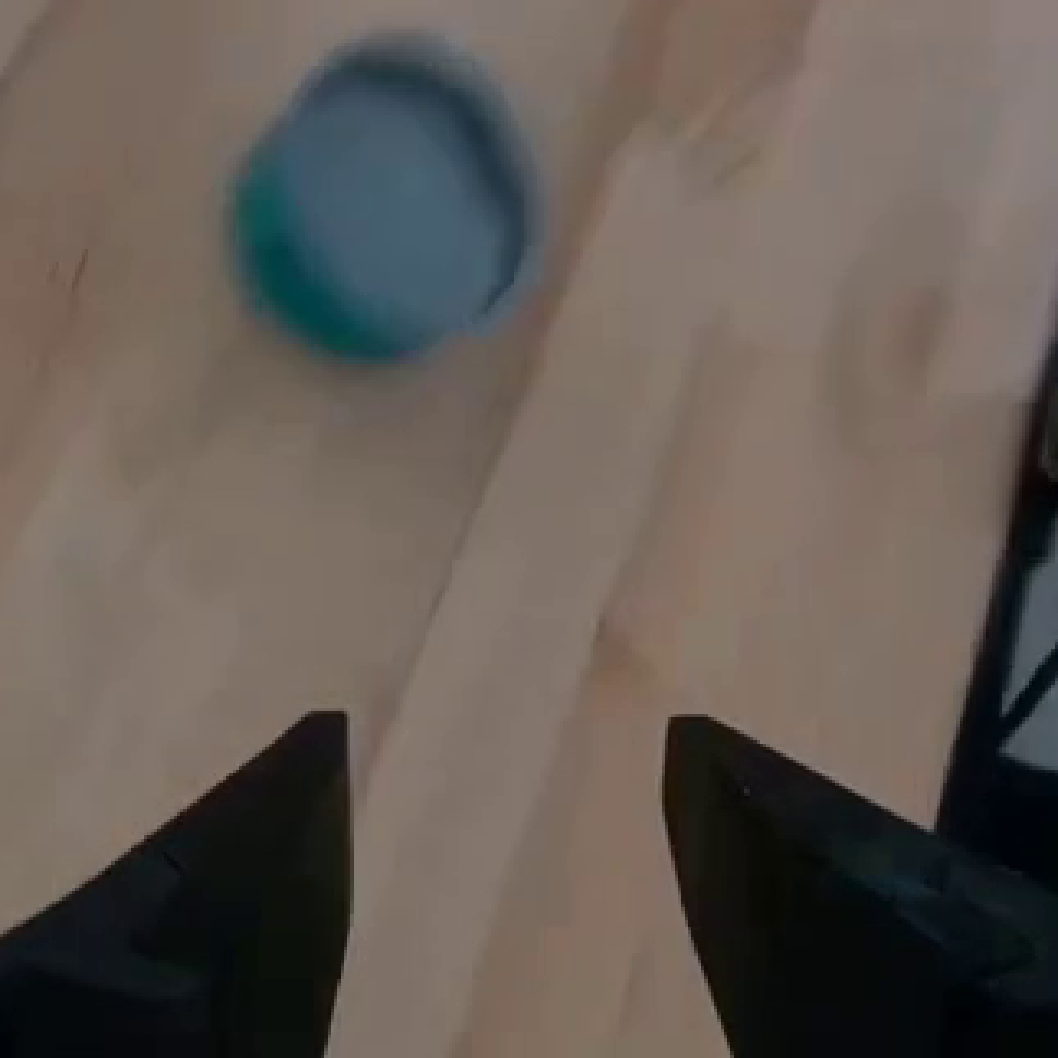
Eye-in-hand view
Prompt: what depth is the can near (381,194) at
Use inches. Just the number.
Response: 9.2

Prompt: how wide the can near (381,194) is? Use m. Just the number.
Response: 0.063

